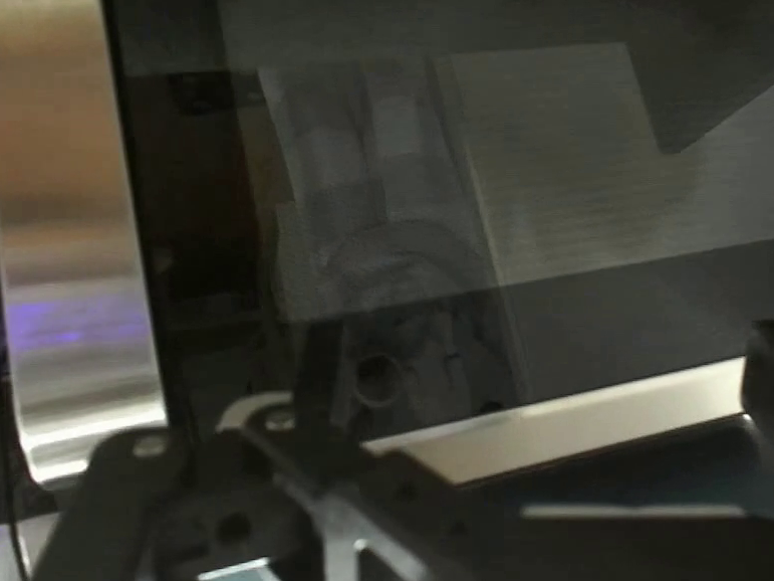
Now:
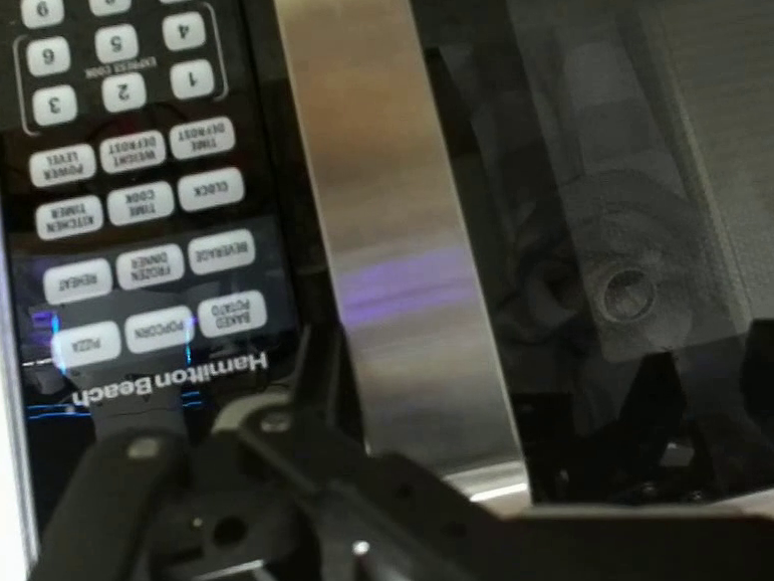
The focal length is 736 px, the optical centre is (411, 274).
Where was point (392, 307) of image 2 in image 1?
[50, 244]
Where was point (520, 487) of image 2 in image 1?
[154, 404]
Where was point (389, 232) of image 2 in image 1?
[55, 180]
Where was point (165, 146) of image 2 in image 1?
out of view
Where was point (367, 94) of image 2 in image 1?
[49, 60]
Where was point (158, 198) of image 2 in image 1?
out of view
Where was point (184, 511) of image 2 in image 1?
on the gripper
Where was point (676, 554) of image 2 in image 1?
on the gripper
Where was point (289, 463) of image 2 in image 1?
on the gripper
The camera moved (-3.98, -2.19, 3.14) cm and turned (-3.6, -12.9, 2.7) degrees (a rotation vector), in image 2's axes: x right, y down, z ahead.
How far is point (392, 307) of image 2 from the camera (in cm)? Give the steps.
Match in image 1: (50, 244)
Lens distortion: small
With the camera's turn undone = (50, 244) rotated by (3.6, 12.9, -2.7) degrees = (235, 214)
Disparity in x = 235 - 392 = -157 px
Pixels from centre = 235 - 411 = -176 px
Depth = (focal length * move right - pixels from centre * move ahead) / disparity = (736 * (-3.98) - (-176) * 3.14) / (-157) = (-2929.28 - (-552.64)) / (-157) = -2376.64 / (-157) = 15.1 cm
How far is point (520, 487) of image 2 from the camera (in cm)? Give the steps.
Match in image 1: (154, 404)
Lens distortion: small
With the camera's turn undone = (154, 404) rotated by (3.6, 12.9, -2.7) degrees = (335, 359)
Disparity in x = 335 - 520 = -185 px
Pixels from centre = 335 - 411 = -76 px
Depth = (focal length * move right - pixels from centre * move ahead) / disparity = (736 * (-3.98) - (-76) * 3.14) / (-185) = (-2929.28 - (-238.64)) / (-185) = -2690.64 / (-185) = 14.5 cm
